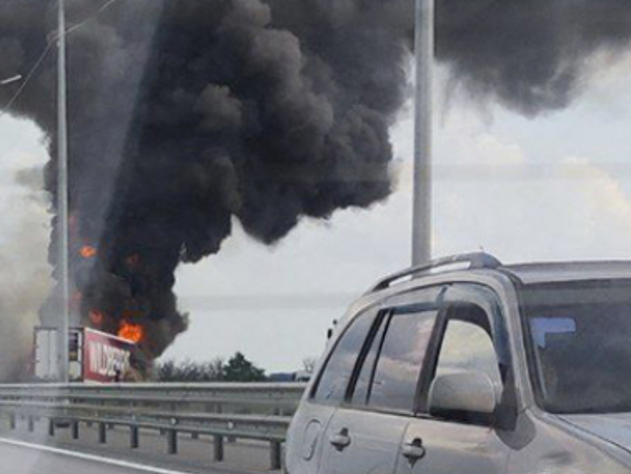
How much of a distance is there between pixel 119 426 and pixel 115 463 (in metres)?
5.21

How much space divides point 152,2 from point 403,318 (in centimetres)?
3581

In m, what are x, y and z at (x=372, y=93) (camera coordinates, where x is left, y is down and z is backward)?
(-1.25, -3.19, -41.33)

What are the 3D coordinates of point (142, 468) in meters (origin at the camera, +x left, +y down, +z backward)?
(1.90, 2.55, -20.25)

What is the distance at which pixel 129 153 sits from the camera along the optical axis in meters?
40.9

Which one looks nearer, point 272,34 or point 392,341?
point 392,341

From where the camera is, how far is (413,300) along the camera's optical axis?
6748mm

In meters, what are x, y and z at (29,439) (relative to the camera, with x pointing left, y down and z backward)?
(4.54, 3.23, -29.15)

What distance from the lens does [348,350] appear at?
23.7 ft

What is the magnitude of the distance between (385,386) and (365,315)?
1.91 ft

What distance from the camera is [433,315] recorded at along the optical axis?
6.47 meters

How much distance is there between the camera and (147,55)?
4196cm

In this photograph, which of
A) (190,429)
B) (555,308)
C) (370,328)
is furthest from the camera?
(190,429)

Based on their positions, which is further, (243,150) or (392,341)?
(243,150)

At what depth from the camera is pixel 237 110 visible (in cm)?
3955

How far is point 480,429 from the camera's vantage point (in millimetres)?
5635

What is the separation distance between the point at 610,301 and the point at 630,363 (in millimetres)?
295

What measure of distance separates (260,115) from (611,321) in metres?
34.0

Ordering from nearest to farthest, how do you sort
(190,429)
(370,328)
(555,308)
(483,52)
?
(555,308) → (370,328) → (190,429) → (483,52)

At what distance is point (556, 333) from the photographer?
227 inches

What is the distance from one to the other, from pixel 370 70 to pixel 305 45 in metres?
1.63

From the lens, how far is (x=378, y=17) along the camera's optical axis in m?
41.3

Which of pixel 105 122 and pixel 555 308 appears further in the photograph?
pixel 105 122
